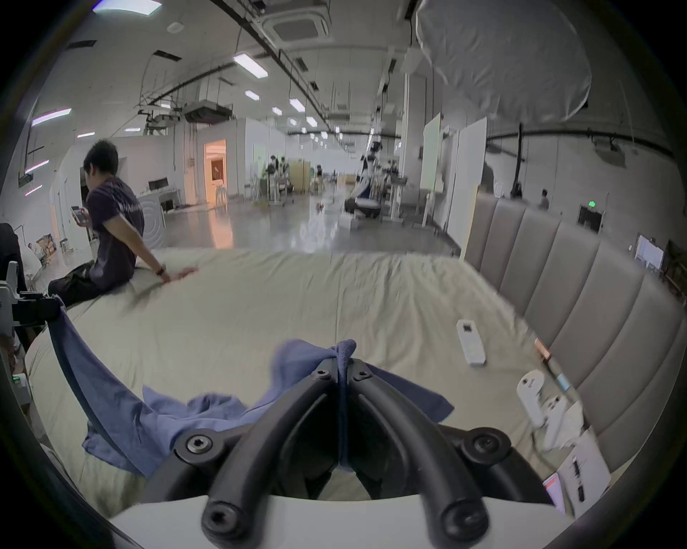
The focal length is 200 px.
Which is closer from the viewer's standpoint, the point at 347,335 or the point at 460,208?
the point at 347,335

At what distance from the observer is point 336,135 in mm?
5671

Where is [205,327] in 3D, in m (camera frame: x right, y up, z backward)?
(-0.366, -0.139, -0.448)

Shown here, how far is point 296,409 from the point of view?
64mm

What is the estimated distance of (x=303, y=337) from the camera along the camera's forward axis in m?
0.456

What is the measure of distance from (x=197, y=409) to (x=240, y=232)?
326.5cm

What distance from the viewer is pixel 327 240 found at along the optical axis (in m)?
2.621

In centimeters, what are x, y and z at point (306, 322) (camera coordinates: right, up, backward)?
(-9.5, -12.1, -50.6)

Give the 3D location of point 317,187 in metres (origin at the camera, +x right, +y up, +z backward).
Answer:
(-0.827, 2.810, -6.092)

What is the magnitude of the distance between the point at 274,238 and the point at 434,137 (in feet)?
11.170

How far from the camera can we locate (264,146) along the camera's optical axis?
19.052 ft

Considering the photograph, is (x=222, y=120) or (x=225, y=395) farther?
(x=222, y=120)

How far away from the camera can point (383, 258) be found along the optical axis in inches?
35.12

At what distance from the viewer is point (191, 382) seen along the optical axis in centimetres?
29.9

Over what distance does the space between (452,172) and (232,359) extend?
3.718m

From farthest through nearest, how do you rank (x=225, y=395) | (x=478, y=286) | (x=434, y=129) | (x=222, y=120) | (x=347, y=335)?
(x=222, y=120), (x=434, y=129), (x=478, y=286), (x=347, y=335), (x=225, y=395)

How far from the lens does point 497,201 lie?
2.056 feet

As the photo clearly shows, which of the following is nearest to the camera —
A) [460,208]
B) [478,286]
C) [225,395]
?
[225,395]

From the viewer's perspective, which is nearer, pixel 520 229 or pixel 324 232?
pixel 520 229

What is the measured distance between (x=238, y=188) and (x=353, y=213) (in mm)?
4614

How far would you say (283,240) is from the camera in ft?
8.846

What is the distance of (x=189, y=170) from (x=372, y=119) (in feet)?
21.604

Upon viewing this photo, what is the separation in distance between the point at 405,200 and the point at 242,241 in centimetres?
414.3
